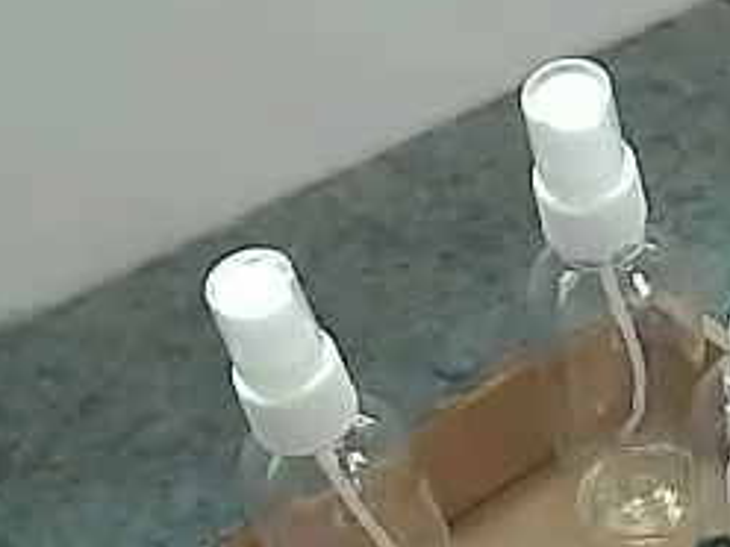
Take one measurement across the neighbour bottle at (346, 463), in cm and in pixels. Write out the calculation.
True span ≈ 3.9 cm
Edges: (248, 504), (408, 438)
Apparent span = √((408 - 248)² + (504 - 438)²) = 173 px
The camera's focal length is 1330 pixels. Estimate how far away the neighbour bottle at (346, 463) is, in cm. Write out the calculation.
Depth = focal length × true span / apparent span = 1330 × 3.9 / 173 = 30.0 cm
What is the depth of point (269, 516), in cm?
28.8
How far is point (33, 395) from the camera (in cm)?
45.1
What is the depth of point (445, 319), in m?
0.437
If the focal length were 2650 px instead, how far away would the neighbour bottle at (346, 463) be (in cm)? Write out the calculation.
Depth = focal length × true span / apparent span = 2650 × 3.9 / 173 = 59.7 cm
